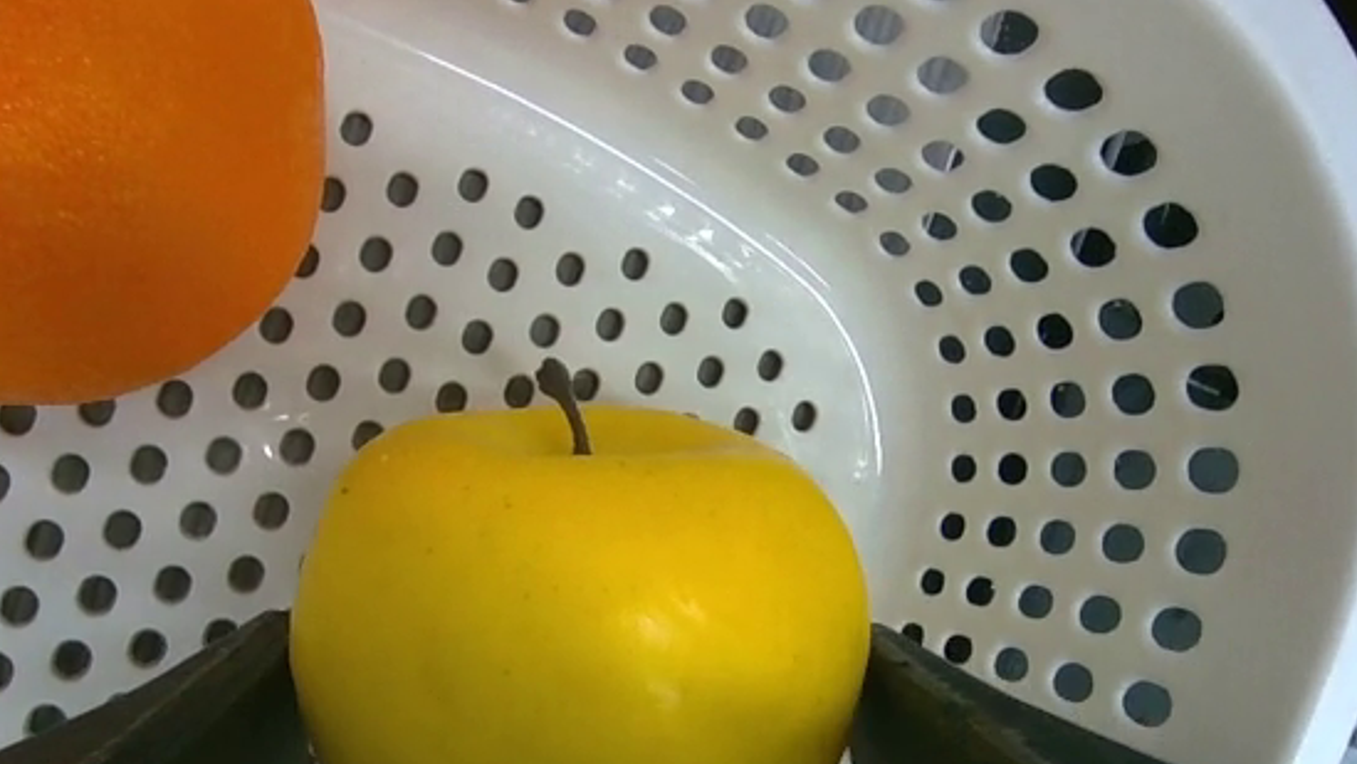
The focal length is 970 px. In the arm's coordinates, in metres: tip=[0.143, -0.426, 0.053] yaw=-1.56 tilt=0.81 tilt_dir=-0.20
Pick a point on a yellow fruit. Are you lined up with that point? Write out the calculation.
Yellow fruit: at (572, 619)
Spot straight below the gripper: (576, 643)
Offset right in the picture ≈ -0.011 m
Offset up in the picture ≈ 0.013 m
Picture right, in the arm's axes = (cos(yaw), sin(yaw)) = (cos(-1.56), sin(-1.56)) = (0.011, -1.000)
Picture up, in the arm's axes = (-sin(yaw), cos(yaw)) = (1.000, 0.011)
Move = offset right × picture right + offset up × picture up = -0.011 × (0.011, -1.000) + 0.013 × (1.000, 0.011) = (0.013, 0.011) m
Goal = tip + move = (0.143, -0.426) + (0.013, 0.011) = (0.156, -0.415) m
Length of the move = √(0.013² + 0.011²) = 0.017 m
Lined up (within 0.02 m)? 0.017 < 0.02, so yes
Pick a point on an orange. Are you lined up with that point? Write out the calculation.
Orange: at (53, 149)
Spot straight below the gripper: (576, 643)
Offset right in the picture ≈ -0.060 m
Offset up in the picture ≈ 0.060 m
Picture right, in the arm's axes = (cos(yaw), sin(yaw)) = (cos(-1.56), sin(-1.56)) = (0.011, -1.000)
Picture up, in the arm's axes = (-sin(yaw), cos(yaw)) = (1.000, 0.011)
Move = offset right × picture right + offset up × picture up = -0.060 × (0.011, -1.000) + 0.060 × (1.000, 0.011) = (0.059, 0.061) m
Goal = tip + move = (0.143, -0.426) + (0.059, 0.061) = (0.202, -0.365) m
Length of the move = √(0.059² + 0.061²) = 0.085 m
Lined up (within 0.02 m)? 0.085 ≥ 0.02, so no
